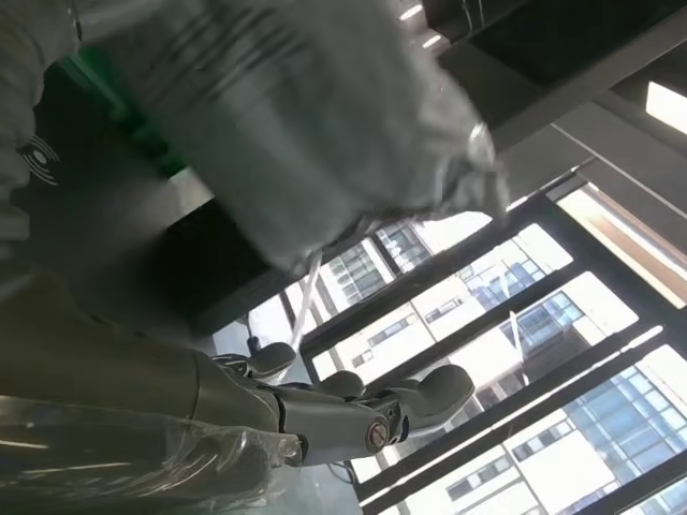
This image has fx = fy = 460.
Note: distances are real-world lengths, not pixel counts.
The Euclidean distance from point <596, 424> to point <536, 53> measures 2.74 metres.
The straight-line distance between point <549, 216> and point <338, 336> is 1.79 metres.
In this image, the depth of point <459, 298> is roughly 3.34 metres.
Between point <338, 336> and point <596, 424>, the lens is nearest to point <596, 424>.
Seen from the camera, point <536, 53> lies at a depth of 0.45 metres.
